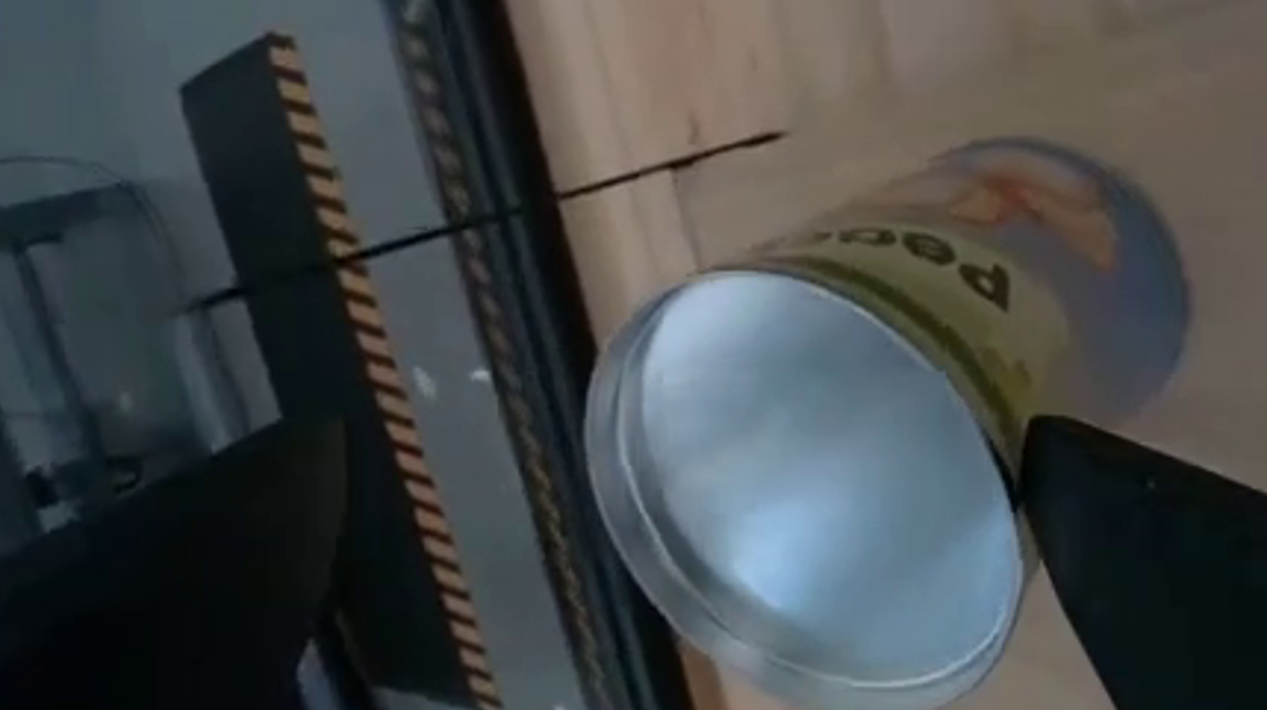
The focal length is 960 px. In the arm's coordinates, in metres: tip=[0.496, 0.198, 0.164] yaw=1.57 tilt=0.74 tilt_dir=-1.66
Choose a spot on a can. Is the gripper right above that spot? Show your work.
Can: pixel (823, 387)
Spot straight below the gripper: (788, 421)
Offset right in the picture: about 0.005 m
Offset up in the picture: about 0.006 m
Picture right, in the arm's axes = (cos(yaw), sin(yaw)) = (cos(1.57), sin(1.57)) = (0.001, 1.000)
Picture up, in the arm's axes = (-sin(yaw), cos(yaw)) = (-1.000, 0.001)
Move = offset right * picture right + offset up * picture up = 0.005 * (0.001, 1.000) + 0.006 * (-1.000, 0.001) = (-0.006, 0.005) m
Target = tip + move = (0.496, 0.198) + (-0.006, 0.005) = (0.490, 0.203) m
Distance to move = sqrt((-0.006)^2 + 0.005^2) = 0.008 m
Lined up (within 0.02 m)? 0.008 < 0.02, so yes
